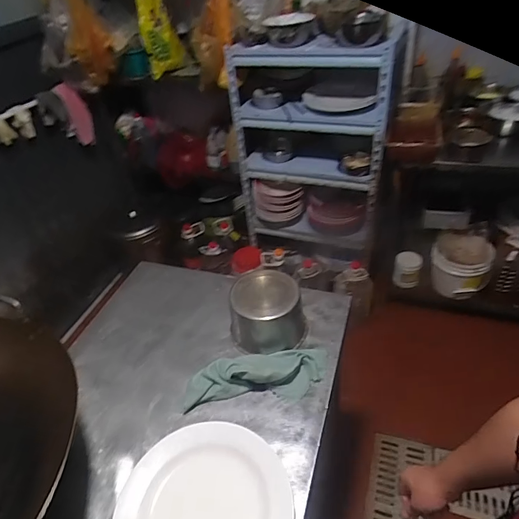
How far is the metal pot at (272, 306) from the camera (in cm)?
86.7
